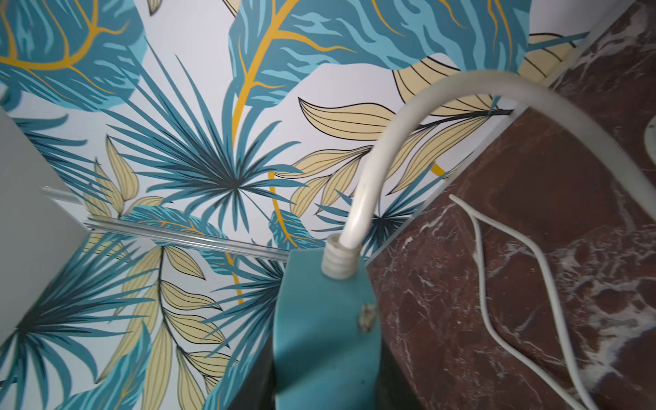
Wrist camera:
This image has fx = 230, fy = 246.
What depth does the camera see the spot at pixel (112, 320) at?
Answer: Around 64.8 cm.
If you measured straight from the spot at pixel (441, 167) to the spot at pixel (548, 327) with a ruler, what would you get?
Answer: ~30.9 cm
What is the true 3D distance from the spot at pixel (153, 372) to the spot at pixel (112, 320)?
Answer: I get 18.5 cm.
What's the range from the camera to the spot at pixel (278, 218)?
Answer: Somewhere near 70.7 cm.
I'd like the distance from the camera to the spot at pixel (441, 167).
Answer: That's 49.7 cm.
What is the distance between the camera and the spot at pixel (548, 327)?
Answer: The spot at pixel (548, 327) sits about 26.8 cm away.
